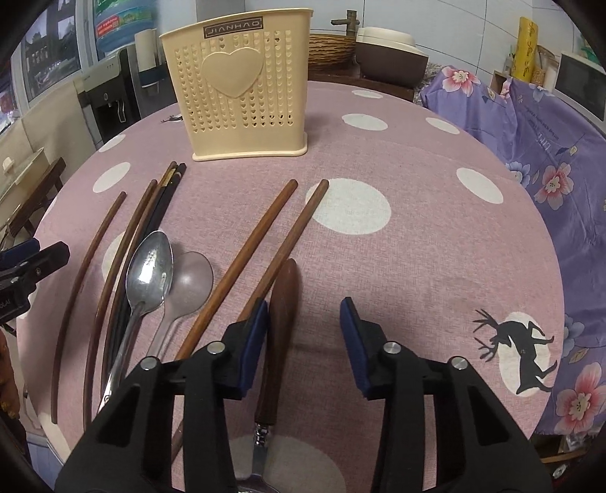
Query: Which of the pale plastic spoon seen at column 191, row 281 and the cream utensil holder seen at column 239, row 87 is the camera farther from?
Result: The cream utensil holder
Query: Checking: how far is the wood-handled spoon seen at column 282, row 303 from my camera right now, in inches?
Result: 4.9 inches
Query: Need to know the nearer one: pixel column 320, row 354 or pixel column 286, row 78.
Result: Pixel column 320, row 354
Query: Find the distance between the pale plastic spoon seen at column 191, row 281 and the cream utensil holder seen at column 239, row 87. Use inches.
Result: 6.7 inches
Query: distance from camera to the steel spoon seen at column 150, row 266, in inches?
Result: 5.1 inches
